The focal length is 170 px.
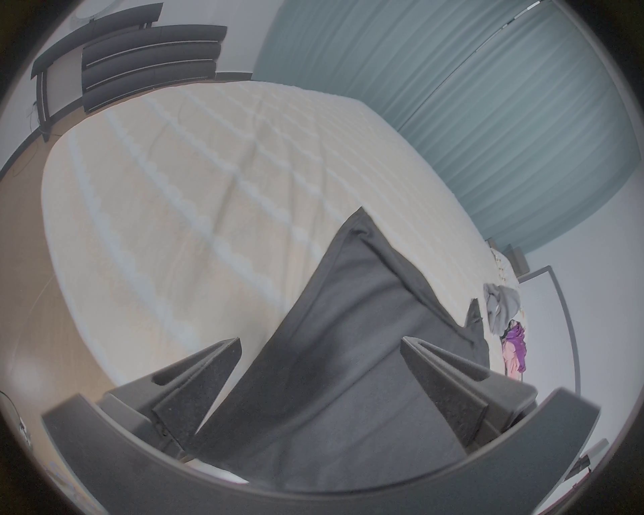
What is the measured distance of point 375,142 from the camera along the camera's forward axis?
1.758 feet

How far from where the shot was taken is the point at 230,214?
0.563 ft

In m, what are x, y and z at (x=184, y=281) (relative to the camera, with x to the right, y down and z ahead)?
(-0.117, 0.020, 0.125)

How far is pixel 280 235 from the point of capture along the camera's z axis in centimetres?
19.2

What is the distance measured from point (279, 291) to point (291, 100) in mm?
528

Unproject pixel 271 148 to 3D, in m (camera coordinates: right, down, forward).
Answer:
(-0.081, -0.177, 0.248)

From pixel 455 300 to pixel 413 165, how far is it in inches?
24.66

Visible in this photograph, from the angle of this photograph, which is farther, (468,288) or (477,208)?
(477,208)

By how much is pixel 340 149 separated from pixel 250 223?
30.3cm

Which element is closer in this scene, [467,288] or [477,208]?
[467,288]

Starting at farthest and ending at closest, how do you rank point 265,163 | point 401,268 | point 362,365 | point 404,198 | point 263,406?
point 404,198
point 401,268
point 265,163
point 362,365
point 263,406

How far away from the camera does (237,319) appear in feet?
0.453

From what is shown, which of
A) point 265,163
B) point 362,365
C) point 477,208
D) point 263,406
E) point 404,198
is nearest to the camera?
point 263,406

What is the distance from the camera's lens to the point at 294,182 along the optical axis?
238 mm

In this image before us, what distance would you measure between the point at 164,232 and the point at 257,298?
4.38 inches

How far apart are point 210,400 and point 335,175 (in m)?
0.332

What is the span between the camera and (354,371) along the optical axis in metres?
0.161

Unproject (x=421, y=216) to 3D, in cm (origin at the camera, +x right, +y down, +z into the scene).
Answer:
(27.2, -11.4, 43.1)

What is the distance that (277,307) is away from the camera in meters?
0.160

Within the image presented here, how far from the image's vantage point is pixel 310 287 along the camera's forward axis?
0.590 feet

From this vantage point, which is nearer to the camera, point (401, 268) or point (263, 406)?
point (263, 406)

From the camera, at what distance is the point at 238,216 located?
176 millimetres

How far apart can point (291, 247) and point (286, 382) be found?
0.134 metres
